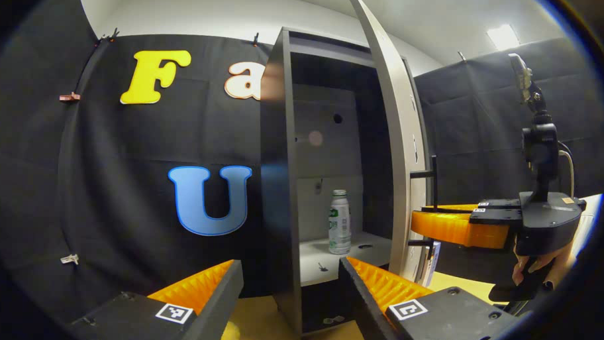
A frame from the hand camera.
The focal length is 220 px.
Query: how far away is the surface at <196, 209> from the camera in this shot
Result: The depth is 68.4 centimeters.
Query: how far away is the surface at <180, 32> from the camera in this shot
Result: The depth is 75.2 centimeters.
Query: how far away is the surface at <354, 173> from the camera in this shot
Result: The depth is 76.6 centimeters.
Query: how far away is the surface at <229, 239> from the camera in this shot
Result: The depth is 72.3 centimeters.
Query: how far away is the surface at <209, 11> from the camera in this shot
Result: The depth is 85.0 centimeters.
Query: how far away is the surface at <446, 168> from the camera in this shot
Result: The depth is 116.5 centimeters.
